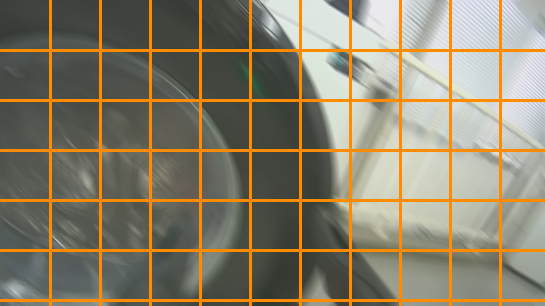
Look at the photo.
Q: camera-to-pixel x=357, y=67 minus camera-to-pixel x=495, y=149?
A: -186.2 centimeters
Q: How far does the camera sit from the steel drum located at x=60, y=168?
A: 33.4 centimeters
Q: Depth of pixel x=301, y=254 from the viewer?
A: 30.1 centimeters
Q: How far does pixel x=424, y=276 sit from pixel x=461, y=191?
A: 85.2 centimeters
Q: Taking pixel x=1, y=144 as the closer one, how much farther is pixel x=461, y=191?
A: 189.8 centimeters
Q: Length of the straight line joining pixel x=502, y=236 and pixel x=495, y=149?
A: 102.3 centimeters
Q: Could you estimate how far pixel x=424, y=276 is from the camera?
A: 169.5 centimeters
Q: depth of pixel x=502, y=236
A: 268.3 centimeters
